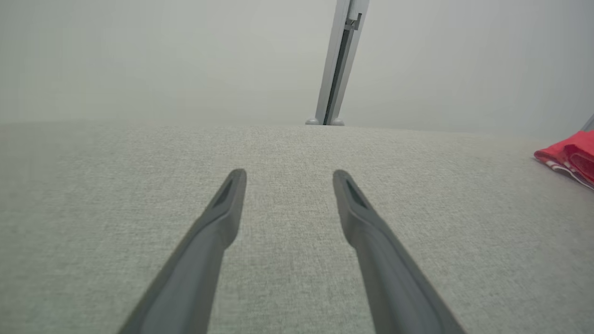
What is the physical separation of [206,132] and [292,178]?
0.139m

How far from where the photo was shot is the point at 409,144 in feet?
1.024

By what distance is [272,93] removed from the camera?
58.1 cm

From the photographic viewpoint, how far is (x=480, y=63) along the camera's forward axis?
0.619m

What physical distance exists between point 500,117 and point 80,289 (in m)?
1.037

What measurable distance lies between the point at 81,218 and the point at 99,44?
0.485m

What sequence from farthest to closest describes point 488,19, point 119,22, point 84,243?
1. point 488,19
2. point 119,22
3. point 84,243

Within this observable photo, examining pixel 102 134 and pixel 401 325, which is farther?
pixel 102 134

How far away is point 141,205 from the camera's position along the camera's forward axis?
0.577ft

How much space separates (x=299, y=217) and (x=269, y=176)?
0.186 ft

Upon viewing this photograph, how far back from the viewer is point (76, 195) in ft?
0.579

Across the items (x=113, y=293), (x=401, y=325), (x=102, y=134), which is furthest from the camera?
(x=102, y=134)

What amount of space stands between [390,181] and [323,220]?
0.092m

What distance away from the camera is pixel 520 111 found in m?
0.734

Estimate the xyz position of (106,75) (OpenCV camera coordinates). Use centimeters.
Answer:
(-42.2, -20.2, 48.7)

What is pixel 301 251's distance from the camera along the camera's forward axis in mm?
158

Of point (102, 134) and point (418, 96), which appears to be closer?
point (102, 134)

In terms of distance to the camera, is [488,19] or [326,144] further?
[488,19]

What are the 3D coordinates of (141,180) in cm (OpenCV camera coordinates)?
(-13.5, 1.2, 19.8)

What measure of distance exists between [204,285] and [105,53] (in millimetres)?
615

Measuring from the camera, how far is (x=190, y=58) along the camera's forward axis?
499mm

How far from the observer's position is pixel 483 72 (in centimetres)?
63.6

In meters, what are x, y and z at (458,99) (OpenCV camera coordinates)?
(0.489, -0.205, 0.681)
